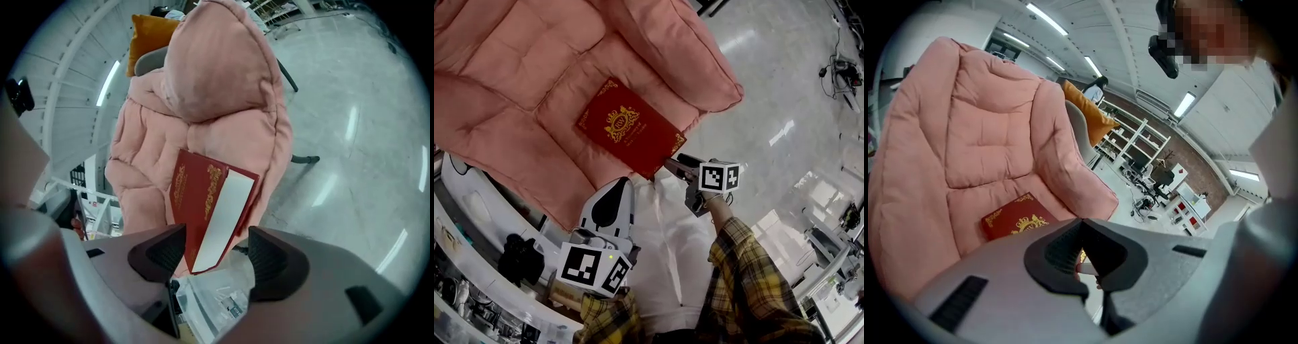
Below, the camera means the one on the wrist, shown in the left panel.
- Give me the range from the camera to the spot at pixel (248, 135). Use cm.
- Roughly 12.9 centimetres.
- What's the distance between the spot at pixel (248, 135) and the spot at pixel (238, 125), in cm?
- Roughly 2.3 centimetres.
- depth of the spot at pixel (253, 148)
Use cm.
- Roughly 12.9 centimetres.
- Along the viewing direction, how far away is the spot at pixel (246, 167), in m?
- Roughly 0.136 metres.
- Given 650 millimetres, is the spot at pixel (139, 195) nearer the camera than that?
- Yep.
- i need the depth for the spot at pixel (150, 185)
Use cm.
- Roughly 48.1 centimetres.
